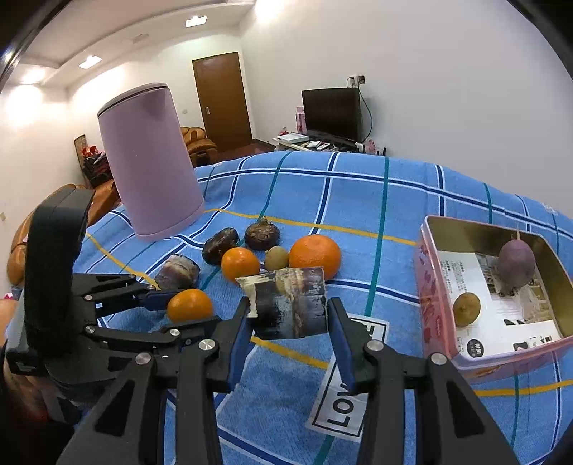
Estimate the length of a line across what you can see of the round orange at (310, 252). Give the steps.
Real span ≈ 4.6 cm
Edges: (292, 246), (340, 263)
Span in pixels = √((340 - 292)² + (263 - 246)²) = 51 px
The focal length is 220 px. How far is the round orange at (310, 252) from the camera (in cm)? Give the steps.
Depth = focal length × real span / span in pixels = 220 × 4.6 / 51 = 19.8 cm
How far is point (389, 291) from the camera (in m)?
0.181
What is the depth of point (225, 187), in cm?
35.9
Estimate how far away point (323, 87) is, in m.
1.706
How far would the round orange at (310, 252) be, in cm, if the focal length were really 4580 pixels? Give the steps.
Depth = focal length × real span / span in pixels = 4580 × 4.6 / 51 = 413.1 cm
